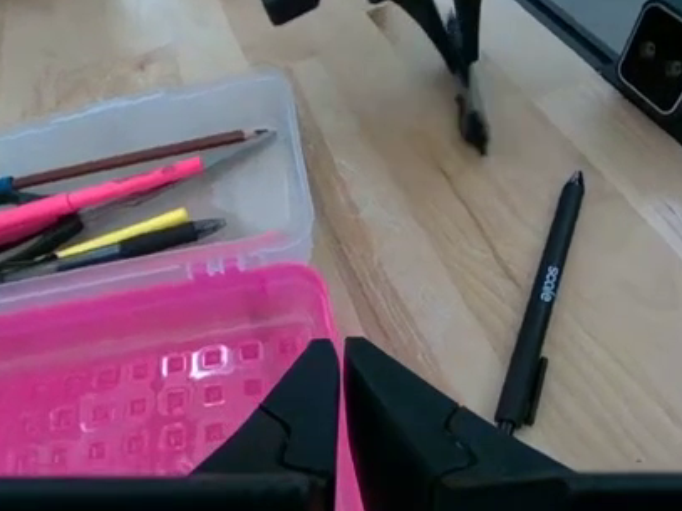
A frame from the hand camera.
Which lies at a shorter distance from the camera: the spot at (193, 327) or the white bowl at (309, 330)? no white bowl visible
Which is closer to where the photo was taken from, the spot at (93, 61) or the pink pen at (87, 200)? pink pen at (87, 200)
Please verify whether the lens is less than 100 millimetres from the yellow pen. no
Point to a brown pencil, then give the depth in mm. (138, 158), 328 millimetres
